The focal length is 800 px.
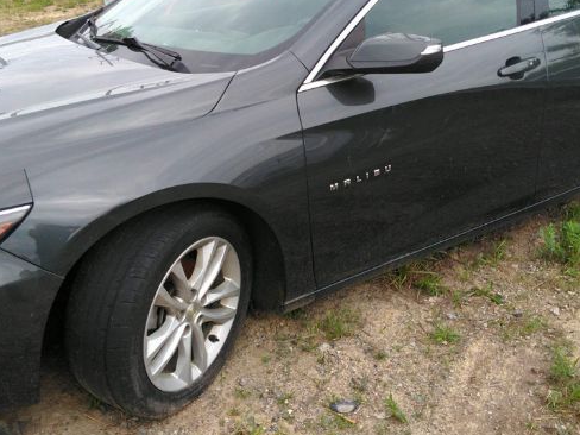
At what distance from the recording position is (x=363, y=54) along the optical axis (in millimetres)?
2822

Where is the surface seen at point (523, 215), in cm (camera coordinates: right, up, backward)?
(108, 1, -370)

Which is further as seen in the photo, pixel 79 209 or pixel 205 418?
pixel 205 418

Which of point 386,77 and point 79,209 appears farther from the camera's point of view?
point 386,77

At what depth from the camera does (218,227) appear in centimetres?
265

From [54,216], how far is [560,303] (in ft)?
7.47

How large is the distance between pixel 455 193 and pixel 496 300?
0.56m

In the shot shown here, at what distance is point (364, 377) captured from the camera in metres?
3.03

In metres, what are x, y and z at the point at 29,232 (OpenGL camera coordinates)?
(-0.74, -0.04, -2.26)

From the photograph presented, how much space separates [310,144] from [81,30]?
1492mm

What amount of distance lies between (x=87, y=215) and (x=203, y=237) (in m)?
0.43

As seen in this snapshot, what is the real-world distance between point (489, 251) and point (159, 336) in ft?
6.40

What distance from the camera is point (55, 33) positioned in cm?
365

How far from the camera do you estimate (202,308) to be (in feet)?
9.00

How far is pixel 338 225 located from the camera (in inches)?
116

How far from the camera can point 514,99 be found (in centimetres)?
338

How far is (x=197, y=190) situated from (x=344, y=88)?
0.72 meters

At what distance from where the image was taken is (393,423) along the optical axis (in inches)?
110

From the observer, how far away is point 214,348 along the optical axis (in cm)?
286

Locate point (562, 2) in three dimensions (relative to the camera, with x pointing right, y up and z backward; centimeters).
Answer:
(125, 99, -363)

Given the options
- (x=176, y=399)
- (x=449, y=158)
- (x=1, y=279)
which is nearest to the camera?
(x=1, y=279)

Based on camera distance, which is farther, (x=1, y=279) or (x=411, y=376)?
(x=411, y=376)

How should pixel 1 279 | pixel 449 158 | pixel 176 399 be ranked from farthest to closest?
1. pixel 449 158
2. pixel 176 399
3. pixel 1 279
